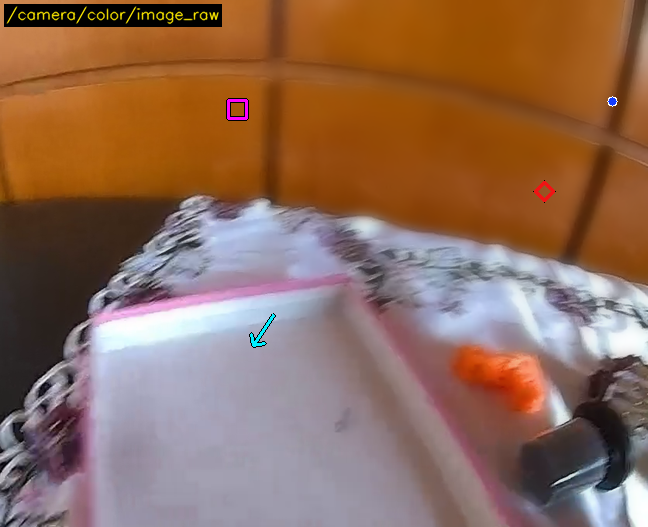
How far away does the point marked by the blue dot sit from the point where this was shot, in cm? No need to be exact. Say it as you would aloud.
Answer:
Forty-six centimetres
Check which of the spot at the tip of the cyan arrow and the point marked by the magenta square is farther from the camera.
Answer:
The point marked by the magenta square
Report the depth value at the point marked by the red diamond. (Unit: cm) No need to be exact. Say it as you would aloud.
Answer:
Fifty-three centimetres
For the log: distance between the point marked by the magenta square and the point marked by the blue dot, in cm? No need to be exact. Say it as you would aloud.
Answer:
Forty-two centimetres
